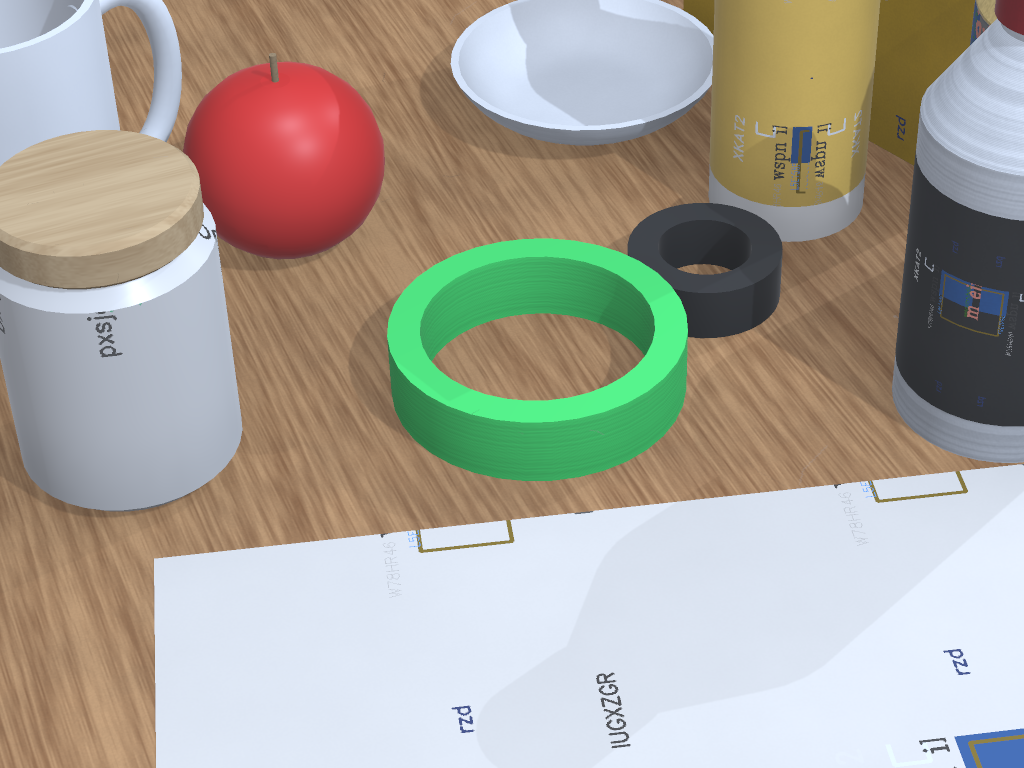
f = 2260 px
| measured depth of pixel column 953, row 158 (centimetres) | 65.2 |
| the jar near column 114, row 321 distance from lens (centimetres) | 64.8 |
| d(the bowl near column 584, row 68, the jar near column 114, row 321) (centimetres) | 30.0 |
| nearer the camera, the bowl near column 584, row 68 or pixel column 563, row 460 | pixel column 563, row 460 |
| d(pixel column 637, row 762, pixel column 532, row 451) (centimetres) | 12.0 |
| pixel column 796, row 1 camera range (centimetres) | 74.2 |
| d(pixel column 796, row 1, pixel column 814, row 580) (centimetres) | 19.8 |
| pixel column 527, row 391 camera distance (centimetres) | 74.2 |
